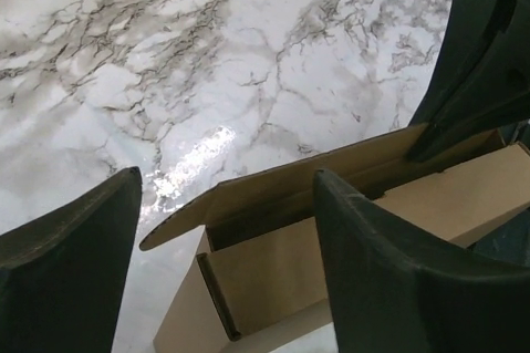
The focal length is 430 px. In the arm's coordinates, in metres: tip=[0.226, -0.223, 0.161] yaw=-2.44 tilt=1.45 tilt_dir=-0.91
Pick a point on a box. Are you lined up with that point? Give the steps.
Box: at (252, 294)
Spot straight below the gripper: (157, 276)
Offset right in the image ≈ 0.014 m
Offset up in the image ≈ -0.034 m
Image right, in the arm's axes = (cos(yaw), sin(yaw)) = (cos(-2.44), sin(-2.44)) = (-0.764, -0.645)
Image up, in the arm's axes = (-sin(yaw), cos(yaw)) = (0.645, -0.764)
Move = offset right × image right + offset up × image up = 0.014 × (-0.764, -0.645) + (-0.034) × (0.645, -0.764) = (-0.033, 0.017) m
Target = tip + move = (0.226, -0.223) + (-0.033, 0.017) = (0.193, -0.206) m
Length of the move = √((-0.033)² + 0.017²) = 0.037 m
Lined up (within 0.02 m)? 0.037 ≥ 0.02, so no
